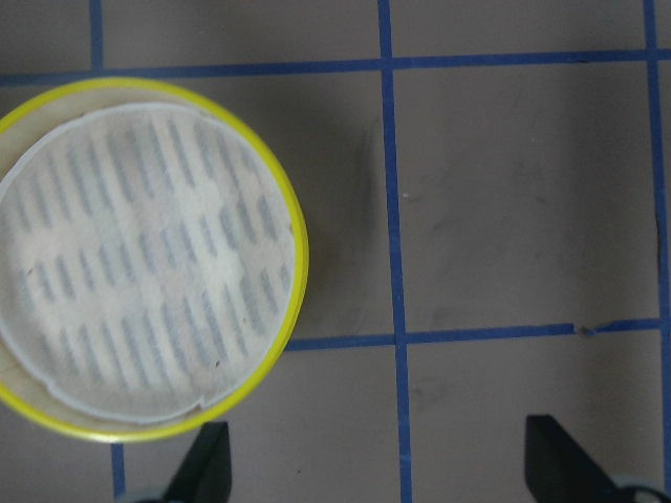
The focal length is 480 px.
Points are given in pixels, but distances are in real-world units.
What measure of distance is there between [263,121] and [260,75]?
0.038 meters

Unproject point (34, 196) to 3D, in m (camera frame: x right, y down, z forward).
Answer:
(-0.203, -0.034, 0.318)

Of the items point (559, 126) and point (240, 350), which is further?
point (559, 126)

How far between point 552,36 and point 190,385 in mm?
409

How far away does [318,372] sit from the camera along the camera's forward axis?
1.359 feet

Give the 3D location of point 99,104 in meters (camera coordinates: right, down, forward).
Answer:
(-0.151, -0.090, 0.301)

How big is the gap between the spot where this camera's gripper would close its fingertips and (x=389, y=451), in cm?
28.4

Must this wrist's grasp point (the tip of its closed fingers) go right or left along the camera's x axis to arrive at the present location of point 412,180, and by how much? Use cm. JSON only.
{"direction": "right", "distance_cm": 5.0}

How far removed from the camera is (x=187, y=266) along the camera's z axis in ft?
1.069

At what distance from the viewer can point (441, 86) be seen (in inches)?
16.43

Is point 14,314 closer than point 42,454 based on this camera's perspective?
Yes

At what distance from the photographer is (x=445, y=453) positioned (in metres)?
0.420

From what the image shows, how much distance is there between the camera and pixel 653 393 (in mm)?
429

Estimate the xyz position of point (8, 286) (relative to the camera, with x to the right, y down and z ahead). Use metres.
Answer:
(-0.219, 0.025, 0.317)

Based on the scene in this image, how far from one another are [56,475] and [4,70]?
0.341m

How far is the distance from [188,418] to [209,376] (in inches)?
1.41

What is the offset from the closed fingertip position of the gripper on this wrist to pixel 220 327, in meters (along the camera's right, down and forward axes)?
(-0.092, -0.007, 0.166)

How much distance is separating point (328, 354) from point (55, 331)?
20.5 centimetres

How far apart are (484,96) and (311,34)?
158 millimetres

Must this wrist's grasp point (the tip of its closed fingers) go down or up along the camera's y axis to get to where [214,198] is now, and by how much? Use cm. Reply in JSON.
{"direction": "up", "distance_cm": 9.3}

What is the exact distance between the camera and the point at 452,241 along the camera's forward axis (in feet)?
1.375

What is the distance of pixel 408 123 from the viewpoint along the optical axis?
0.416m

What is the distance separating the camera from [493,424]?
1.384ft

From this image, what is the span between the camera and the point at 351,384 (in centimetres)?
41.6

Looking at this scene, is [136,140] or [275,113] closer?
[136,140]
